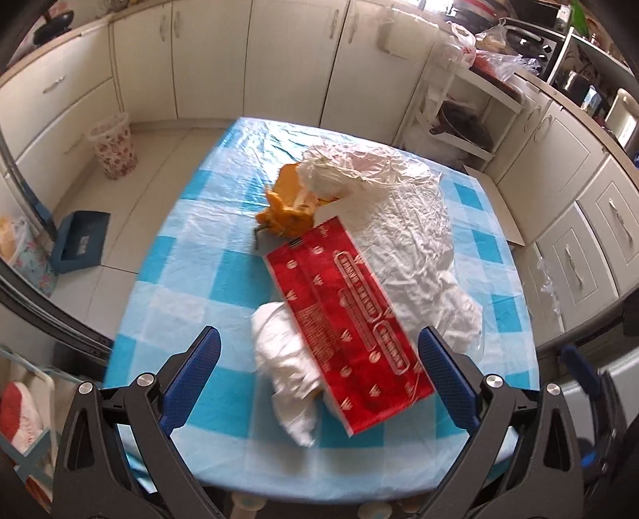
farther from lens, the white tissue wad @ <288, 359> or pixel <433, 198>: Pixel <433, 198>
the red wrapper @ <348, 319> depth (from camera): 16.5 cm
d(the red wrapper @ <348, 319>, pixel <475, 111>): 119.2 cm
